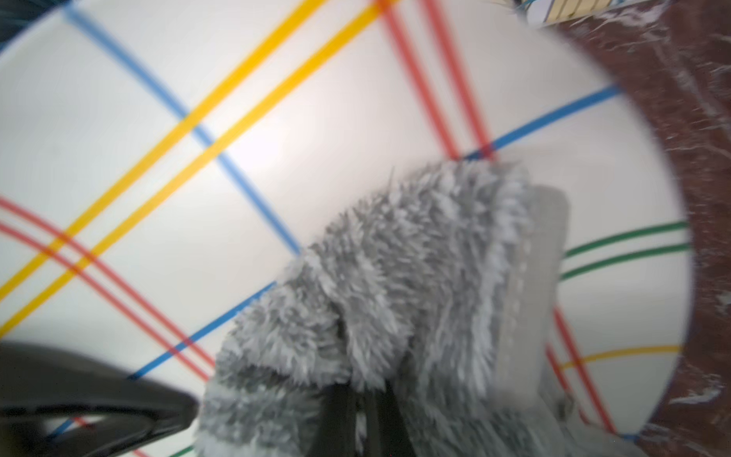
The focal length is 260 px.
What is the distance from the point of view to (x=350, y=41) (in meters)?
0.058

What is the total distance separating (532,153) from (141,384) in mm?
153

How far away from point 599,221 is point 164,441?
19.4cm

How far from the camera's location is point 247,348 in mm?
90

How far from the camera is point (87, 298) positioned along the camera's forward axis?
88mm

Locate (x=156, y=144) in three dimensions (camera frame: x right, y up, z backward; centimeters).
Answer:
(-5.5, 2.1, -6.7)

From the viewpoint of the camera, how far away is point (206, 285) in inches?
3.46

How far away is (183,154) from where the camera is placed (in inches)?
2.70

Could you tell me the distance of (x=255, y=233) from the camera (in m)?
0.080

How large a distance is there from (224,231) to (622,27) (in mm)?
510

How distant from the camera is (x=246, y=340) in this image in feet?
0.301

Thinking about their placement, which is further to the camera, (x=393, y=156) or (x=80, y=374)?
(x=80, y=374)

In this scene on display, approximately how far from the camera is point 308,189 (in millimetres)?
75

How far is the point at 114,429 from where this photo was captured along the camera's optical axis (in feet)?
0.333

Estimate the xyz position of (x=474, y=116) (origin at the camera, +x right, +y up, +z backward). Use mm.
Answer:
(28, 27, -67)

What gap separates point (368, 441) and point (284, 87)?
3.26 inches

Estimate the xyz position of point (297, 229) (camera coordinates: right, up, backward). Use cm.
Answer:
(-2.1, 0.0, -8.0)

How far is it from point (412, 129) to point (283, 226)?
0.149ft

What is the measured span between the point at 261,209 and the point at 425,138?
5.0 cm

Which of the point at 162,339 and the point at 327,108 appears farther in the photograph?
the point at 162,339

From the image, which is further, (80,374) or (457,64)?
(80,374)
